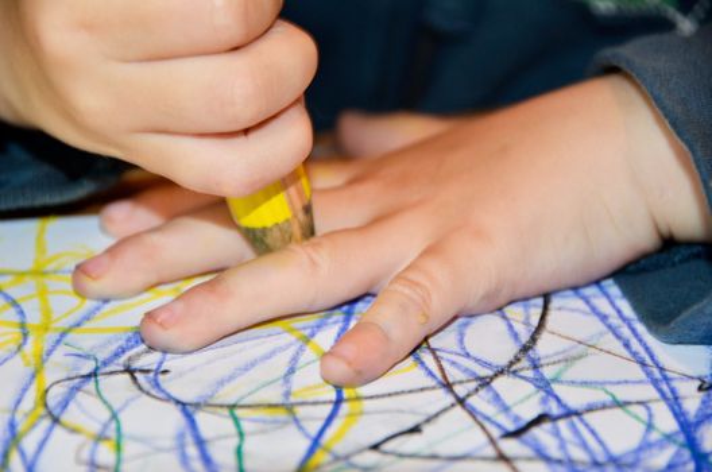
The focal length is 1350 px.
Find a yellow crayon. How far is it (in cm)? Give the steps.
Location: (277, 213)
Opposite edges: (243, 232), (310, 193)
Size in the image = √((310 − 243)² + (232 − 193)²) = 78 px
Real size ≈ 1.2 cm
Depth = focal length × real size ÷ size in the image = 1350 × 1.2 ÷ 78 = 20.8 cm
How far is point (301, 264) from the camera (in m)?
0.208
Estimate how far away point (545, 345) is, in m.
0.200
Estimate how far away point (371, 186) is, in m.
0.234
